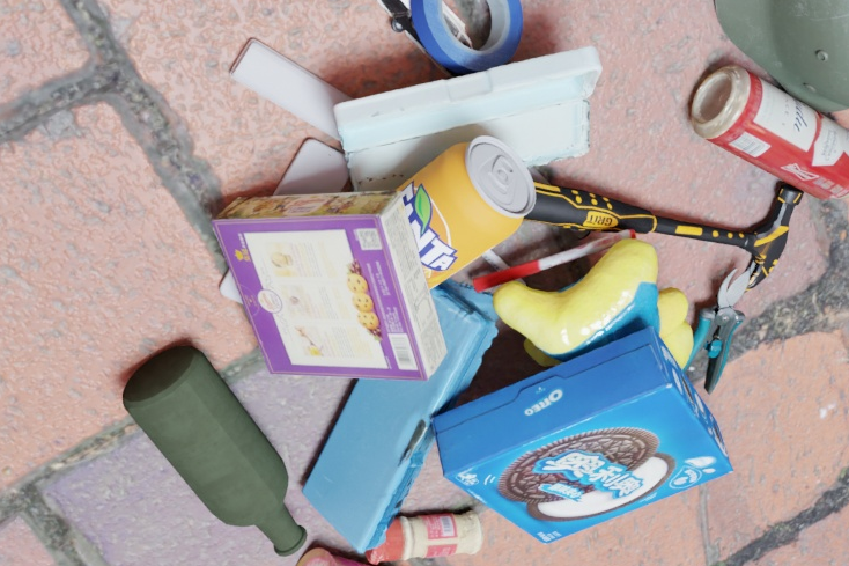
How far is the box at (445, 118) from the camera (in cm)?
81.0
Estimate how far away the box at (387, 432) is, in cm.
92.1
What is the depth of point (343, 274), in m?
0.782
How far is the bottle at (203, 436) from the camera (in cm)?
87.0
